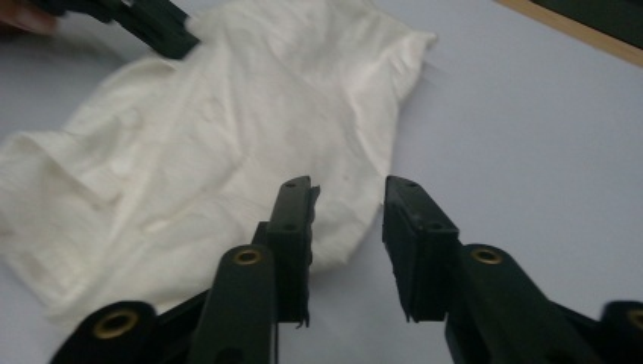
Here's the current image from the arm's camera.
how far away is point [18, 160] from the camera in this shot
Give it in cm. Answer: The depth is 13.2 cm.
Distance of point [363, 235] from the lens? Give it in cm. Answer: It's about 15.4 cm away.
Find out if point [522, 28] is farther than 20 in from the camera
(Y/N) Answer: N.
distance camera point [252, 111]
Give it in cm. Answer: Close to 17.0 cm.
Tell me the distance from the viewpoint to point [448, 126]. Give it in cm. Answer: The camera is 21.1 cm from point [448, 126].
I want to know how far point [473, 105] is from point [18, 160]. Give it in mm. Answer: Just about 251 mm.
